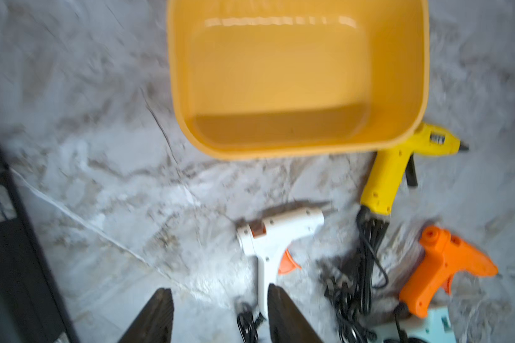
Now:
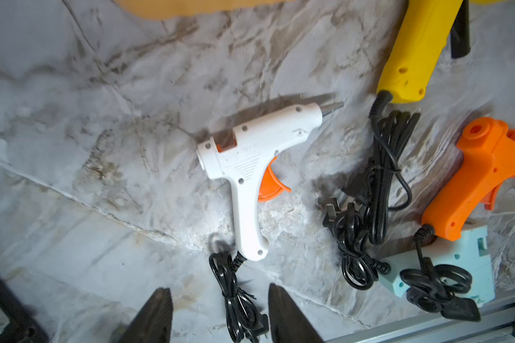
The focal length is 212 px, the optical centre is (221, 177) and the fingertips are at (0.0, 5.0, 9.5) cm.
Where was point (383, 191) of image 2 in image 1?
[367, 274]
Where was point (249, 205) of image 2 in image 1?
[271, 277]
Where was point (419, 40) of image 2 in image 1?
[384, 178]
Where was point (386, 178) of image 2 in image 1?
[369, 265]
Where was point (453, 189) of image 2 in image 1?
[419, 276]
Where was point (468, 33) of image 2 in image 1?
[415, 174]
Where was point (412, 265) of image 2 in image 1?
[393, 336]
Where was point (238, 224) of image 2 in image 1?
[262, 290]
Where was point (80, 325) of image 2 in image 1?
out of view
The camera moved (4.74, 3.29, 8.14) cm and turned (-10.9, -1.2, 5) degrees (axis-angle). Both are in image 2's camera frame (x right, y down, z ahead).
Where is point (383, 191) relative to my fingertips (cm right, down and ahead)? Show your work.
Same point in image 1: (367, 274)
Lens distortion: small, but non-square pixels can throw off triangulation
Depth by eye ≈ 18.5 cm
Right of the camera = (x - centre x) * depth / focal length = (383 - 221) * 18.5 / 212 = 14.1 cm
Down from the camera = (y - centre y) * depth / focal length = (191 - 177) * 18.5 / 212 = 1.2 cm
Offset = (right, down, depth) - fingertips = (14.1, 1.2, 18.5) - (0.0, 5.0, 9.5) = (14.1, -3.8, 9.0) cm
Between the fingers? no
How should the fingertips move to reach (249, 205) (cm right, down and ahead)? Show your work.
Same point in image 1: (271, 277)
Lens distortion: small
Corrected for the turn = (271, 277) rotated by (10.9, 1.2, -5) degrees = (279, 227)
Disparity in x = 279 - 249 = 30 px
Pixels from centre = 279 - 221 = 58 px
Depth = (focal length * move right - pixels from centre * move ahead) / disparity = (212 * 4.74 - 58 * 8.14) / 30 = (1004.88 - 472.12) / 30 = 532.76 / 30 = 17.8 cm
Right of the camera = (x - centre x) * depth / focal length = (249 - 221) * 17.8 / 212 = 2.4 cm
Down from the camera = (y - centre y) * depth / focal length = (205 - 177) * 17.8 / 212 = 2.4 cm
Offset = (right, down, depth) - fingertips = (2.4, 2.4, 17.8) - (0.0, 5.0, 9.5) = (2.4, -2.6, 8.3) cm
Between the fingers? no
